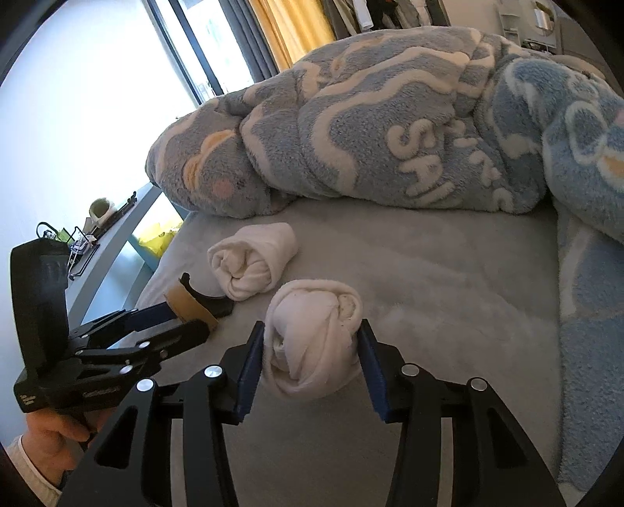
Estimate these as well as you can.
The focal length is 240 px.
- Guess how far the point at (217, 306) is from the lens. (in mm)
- Approx. 189mm
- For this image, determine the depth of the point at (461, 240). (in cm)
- Approx. 17.5cm
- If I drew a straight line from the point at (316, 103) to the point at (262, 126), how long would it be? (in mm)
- Approx. 61mm
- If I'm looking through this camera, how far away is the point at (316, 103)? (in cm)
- Approx. 20.3cm
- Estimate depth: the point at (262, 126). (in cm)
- Approx. 21.9cm
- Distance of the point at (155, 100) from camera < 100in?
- Yes
